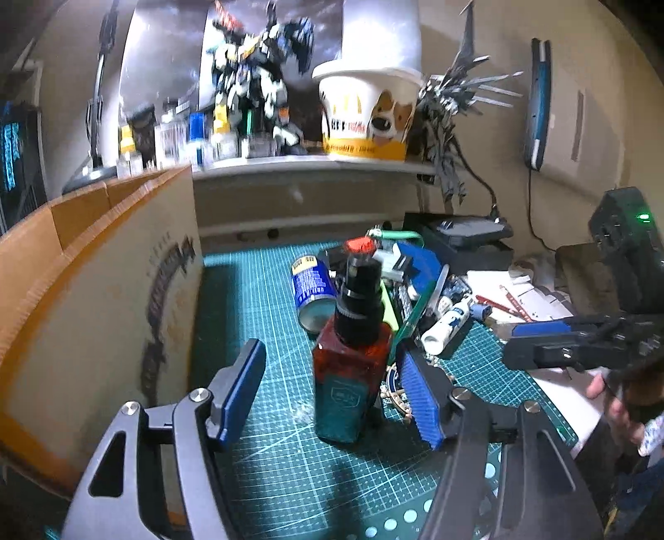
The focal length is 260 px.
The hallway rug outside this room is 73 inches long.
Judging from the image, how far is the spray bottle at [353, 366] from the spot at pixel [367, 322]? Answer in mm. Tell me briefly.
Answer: Around 21 mm.
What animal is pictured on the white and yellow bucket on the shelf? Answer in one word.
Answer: Dog
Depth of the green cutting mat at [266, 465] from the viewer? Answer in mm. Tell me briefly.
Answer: Its depth is about 137 mm.
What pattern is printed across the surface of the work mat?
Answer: A grid of thin lines
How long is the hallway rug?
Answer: 73 inches
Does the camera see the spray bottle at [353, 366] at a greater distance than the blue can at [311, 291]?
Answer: no
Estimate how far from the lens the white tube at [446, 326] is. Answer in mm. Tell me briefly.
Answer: I'd say 232 mm.
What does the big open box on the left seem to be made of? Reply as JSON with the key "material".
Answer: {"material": "cardboard"}
